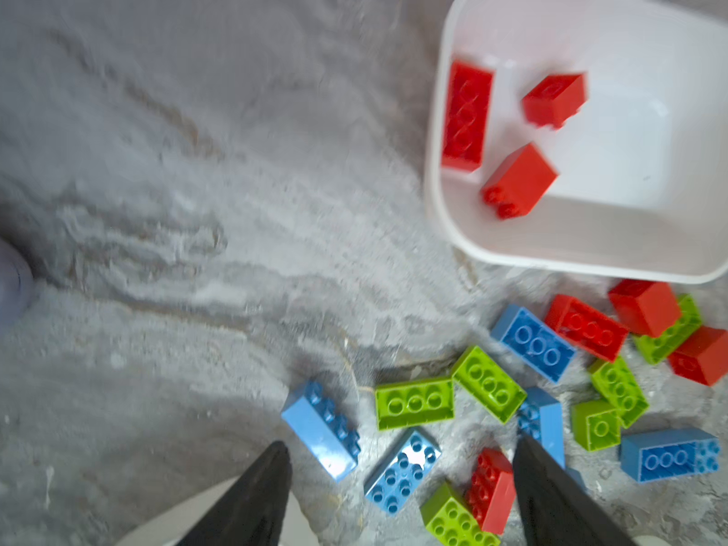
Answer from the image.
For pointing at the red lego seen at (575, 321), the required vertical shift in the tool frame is down.
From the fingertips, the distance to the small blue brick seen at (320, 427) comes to 13.8 cm.
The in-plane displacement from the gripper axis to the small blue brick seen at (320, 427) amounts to 5.3 cm to the left and 9.2 cm down.
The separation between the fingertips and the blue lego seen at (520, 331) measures 18.7 cm.
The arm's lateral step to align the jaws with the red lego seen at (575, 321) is 15.0 cm to the right.
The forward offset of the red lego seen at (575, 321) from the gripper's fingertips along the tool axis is 15.2 cm.
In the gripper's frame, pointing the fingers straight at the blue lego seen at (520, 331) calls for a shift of 10.2 cm to the right and 5.9 cm down.
